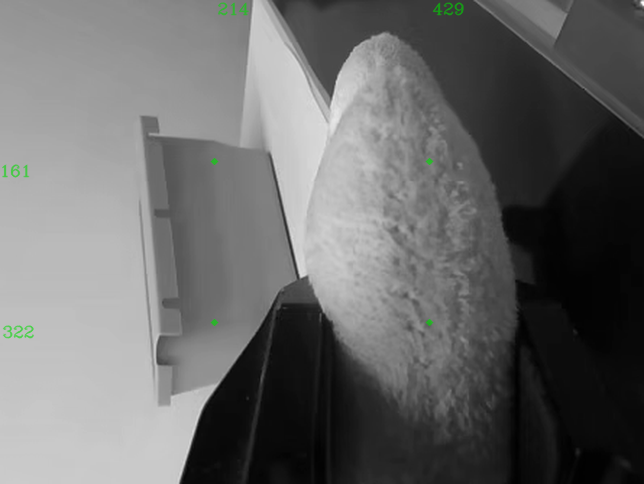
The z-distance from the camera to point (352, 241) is 69 millimeters.
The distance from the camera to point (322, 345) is 70 millimeters.
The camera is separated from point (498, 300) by 68 millimeters.
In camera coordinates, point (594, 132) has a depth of 109 millimeters.
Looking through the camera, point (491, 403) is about 67 millimeters away.
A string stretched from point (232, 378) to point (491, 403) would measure 31 millimeters.
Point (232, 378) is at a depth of 68 millimeters.
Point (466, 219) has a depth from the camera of 67 millimeters.
